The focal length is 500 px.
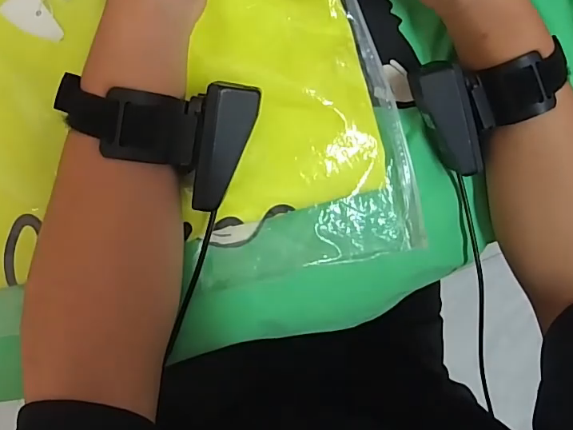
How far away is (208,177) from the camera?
0.839 ft

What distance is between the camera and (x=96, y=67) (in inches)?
8.57

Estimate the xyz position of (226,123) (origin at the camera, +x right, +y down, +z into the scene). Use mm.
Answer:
(-30, -47, 248)

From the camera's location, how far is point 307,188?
29.2 cm

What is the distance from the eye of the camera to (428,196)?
30.4 centimetres

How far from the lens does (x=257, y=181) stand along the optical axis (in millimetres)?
293

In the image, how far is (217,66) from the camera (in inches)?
11.39

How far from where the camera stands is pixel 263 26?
28.3 cm

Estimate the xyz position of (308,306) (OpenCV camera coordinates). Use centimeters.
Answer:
(1.4, 5.8, 31.0)

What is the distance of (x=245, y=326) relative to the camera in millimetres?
310

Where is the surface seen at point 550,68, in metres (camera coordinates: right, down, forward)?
(0.155, -0.080, 0.248)

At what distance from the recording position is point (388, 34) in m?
0.300
